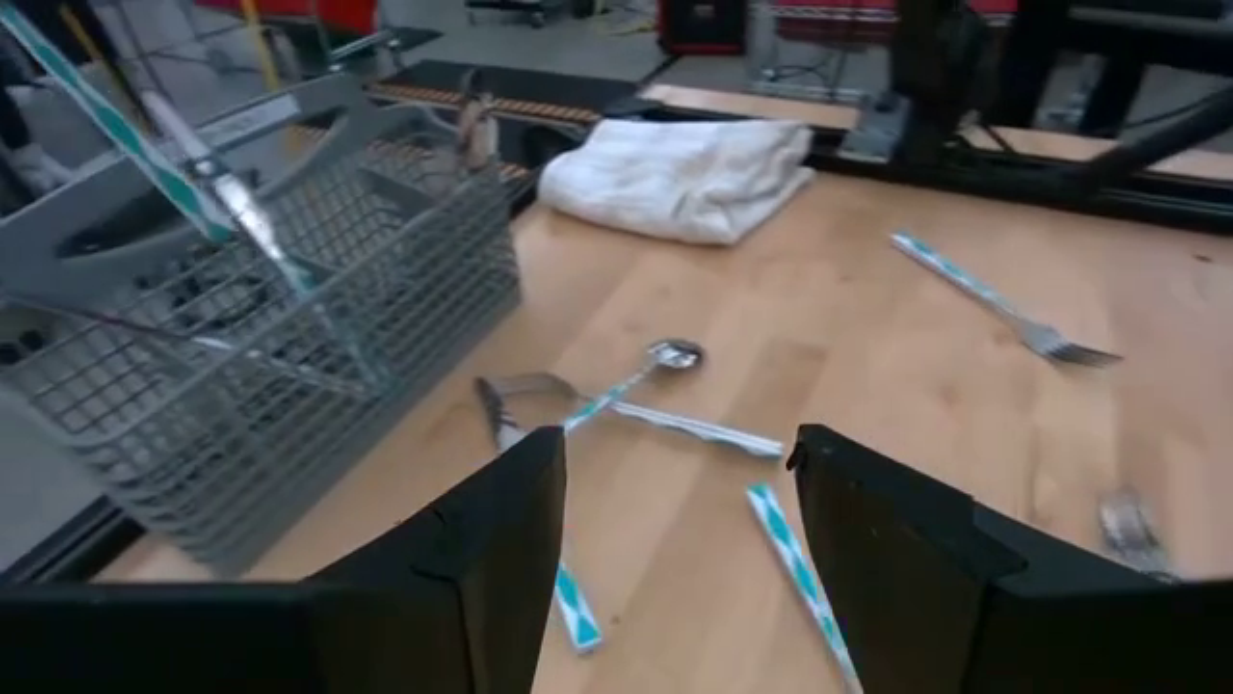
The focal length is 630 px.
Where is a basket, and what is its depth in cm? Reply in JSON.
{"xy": [216, 432], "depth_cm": 32.8}
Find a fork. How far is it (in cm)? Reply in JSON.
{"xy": [1043, 338], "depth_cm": 46.4}
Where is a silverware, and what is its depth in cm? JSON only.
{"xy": [542, 382], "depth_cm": 47.3}
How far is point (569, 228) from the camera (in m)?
0.632
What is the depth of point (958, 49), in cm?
55.6
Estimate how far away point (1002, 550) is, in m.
0.064
